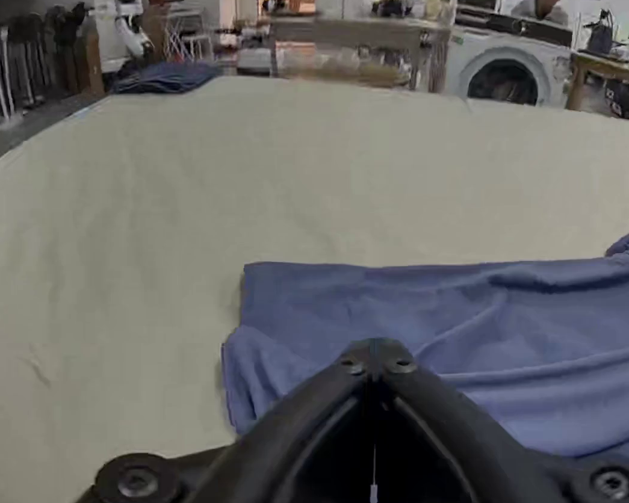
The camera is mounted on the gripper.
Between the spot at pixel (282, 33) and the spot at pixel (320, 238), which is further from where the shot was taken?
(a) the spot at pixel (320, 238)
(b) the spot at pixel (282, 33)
b
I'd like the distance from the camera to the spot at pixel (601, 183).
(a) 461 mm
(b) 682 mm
a
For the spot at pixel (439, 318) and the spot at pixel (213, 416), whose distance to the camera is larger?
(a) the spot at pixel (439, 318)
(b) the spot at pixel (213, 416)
a
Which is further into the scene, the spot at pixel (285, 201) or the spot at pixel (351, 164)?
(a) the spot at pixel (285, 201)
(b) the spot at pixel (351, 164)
b
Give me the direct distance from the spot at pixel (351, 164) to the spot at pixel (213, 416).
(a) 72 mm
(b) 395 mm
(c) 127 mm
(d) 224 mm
b
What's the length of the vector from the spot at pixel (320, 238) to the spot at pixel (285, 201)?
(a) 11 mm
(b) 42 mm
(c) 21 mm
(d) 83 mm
d
